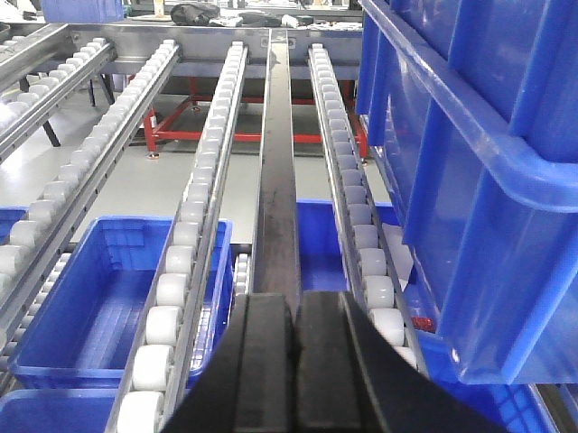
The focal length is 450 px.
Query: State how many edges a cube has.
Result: A cube has 12 edges.
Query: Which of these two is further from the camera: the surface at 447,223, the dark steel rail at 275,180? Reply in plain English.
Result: Looks like the dark steel rail at 275,180.
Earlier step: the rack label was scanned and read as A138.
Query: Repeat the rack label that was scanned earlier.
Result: A138
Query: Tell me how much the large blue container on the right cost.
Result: Can't tell from the photo.
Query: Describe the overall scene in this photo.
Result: A rack with metal rails and rows of white rollers runs away from the camera, with blue plastic bins on the level below and a large blue container on the right. Dark gripper fingers reach in from the bottom edge. A pale floor and a red frame are visible in the background.
